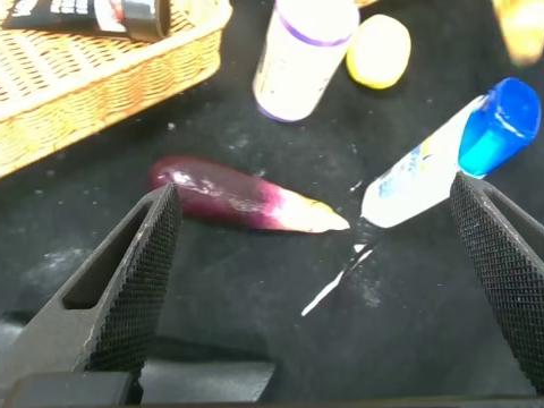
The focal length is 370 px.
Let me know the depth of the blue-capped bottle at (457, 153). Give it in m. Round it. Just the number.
0.23

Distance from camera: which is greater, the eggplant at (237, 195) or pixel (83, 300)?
eggplant at (237, 195)

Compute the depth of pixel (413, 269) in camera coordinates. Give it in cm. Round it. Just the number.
34

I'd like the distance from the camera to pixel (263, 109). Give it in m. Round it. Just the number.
0.35

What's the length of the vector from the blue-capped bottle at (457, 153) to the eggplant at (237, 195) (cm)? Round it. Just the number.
16

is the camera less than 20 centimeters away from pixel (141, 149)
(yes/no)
no

